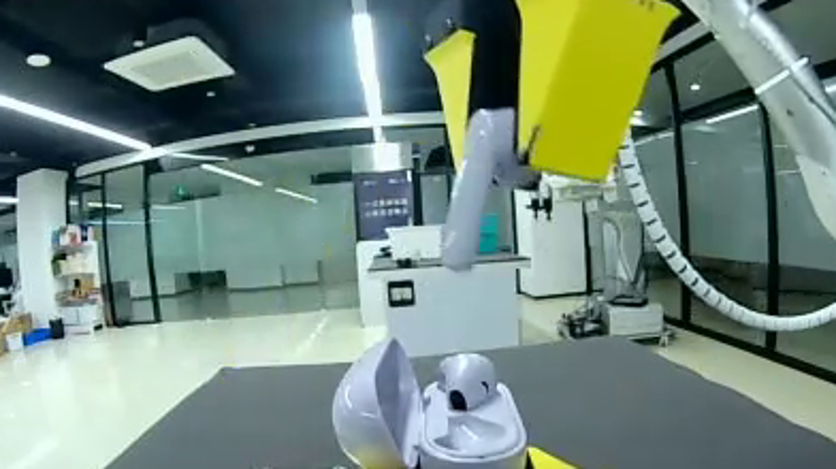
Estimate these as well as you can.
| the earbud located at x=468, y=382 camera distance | 4 inches |
